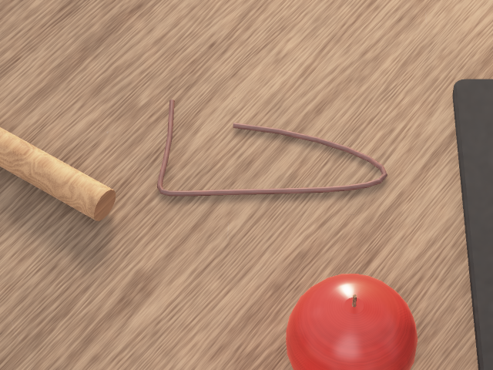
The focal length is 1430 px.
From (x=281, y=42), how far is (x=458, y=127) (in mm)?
163

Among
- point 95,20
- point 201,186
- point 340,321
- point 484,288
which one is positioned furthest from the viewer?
point 95,20

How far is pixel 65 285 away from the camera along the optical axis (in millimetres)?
978

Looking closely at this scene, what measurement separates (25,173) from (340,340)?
283 millimetres

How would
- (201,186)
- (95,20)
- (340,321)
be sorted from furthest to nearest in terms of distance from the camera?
(95,20)
(201,186)
(340,321)

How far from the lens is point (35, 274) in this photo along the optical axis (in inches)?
38.72

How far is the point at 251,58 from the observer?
1.108 meters

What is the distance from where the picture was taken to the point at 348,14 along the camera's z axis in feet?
3.730

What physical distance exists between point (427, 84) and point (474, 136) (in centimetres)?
7.0

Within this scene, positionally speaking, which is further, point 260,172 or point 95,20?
point 95,20

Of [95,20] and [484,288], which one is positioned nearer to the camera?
[484,288]

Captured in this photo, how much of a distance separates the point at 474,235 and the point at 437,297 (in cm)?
5.3

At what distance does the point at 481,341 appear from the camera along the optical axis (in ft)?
3.054

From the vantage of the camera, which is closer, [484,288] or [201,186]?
[484,288]

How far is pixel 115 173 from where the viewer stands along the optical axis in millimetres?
1038

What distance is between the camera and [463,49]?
111.1 centimetres

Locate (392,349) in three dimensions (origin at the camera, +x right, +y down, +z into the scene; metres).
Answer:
(0.089, 0.100, 0.868)

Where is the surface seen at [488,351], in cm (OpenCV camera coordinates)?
(15.7, 10.8, 92.6)

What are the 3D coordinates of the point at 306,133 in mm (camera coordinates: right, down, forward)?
(45, -38, 1060)

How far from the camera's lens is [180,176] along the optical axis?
3.399 ft

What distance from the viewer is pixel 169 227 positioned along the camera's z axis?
3.305 ft

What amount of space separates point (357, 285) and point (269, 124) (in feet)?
0.712

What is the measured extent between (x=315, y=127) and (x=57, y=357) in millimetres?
265
